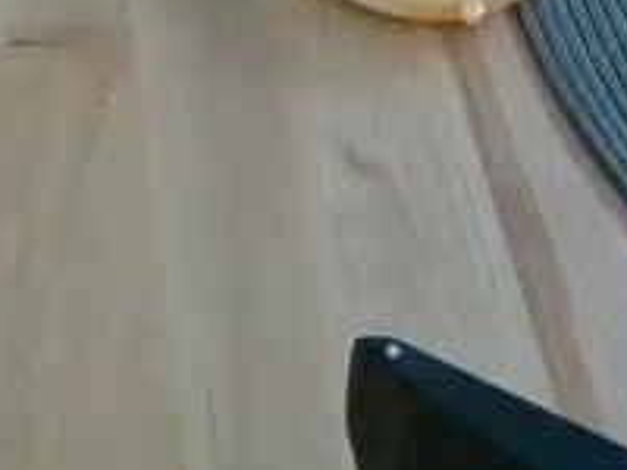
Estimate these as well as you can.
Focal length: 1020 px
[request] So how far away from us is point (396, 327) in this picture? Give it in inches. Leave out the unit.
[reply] 9.8
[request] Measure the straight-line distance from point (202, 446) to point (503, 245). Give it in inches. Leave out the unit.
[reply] 3.7
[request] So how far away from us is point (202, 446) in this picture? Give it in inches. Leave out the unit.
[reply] 8.6
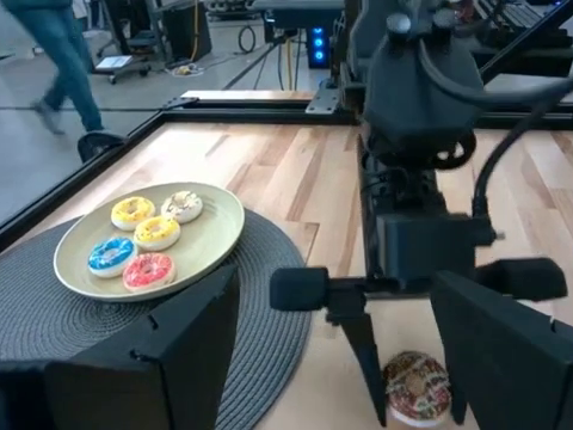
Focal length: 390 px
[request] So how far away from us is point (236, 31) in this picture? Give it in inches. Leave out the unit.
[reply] 172.3
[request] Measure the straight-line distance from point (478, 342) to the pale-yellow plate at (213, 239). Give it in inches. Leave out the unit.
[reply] 14.7
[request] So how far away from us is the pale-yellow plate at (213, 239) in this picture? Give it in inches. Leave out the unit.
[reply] 17.2
